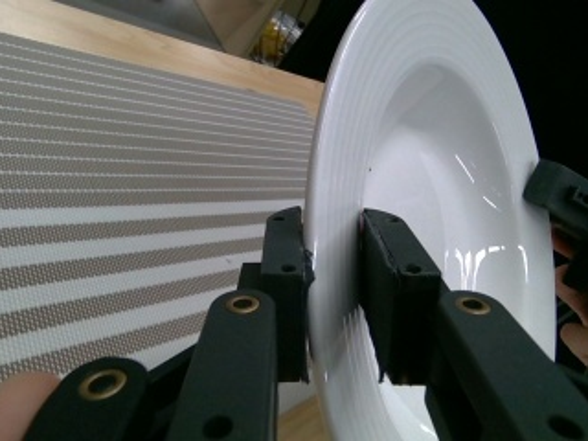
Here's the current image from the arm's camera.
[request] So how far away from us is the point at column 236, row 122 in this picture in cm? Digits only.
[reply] 38.2
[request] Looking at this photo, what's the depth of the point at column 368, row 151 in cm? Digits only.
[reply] 10.8
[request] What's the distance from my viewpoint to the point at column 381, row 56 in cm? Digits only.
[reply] 11.4
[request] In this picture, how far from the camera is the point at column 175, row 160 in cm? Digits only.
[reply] 29.7
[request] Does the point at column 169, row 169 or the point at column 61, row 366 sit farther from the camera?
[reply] point at column 169, row 169
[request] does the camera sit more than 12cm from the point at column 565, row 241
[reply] yes
